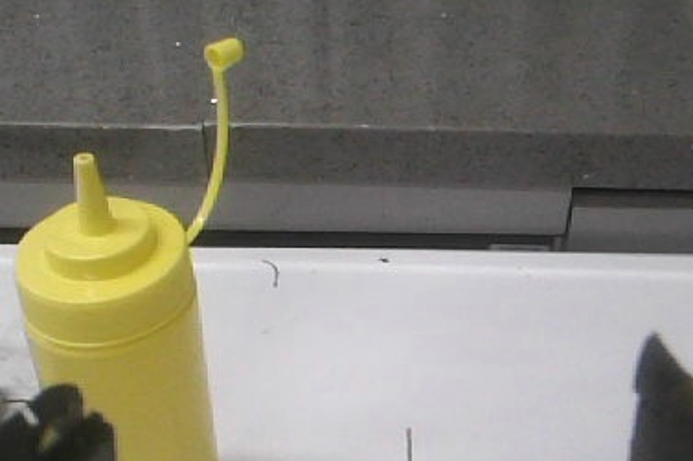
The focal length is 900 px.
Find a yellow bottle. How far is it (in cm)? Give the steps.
Location: (105, 270)
Endpoints: (22, 306), (197, 312)
Size in the image = √((197 - 22)² + (312 - 306)²) = 175 px
True size ≈ 6.0 cm
Distance = focal length · true size / size in the image = 900 · 6.0 / 175 = 30.9 cm
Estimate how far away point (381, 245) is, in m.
0.587
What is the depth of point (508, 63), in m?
0.596
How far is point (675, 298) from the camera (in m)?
0.544
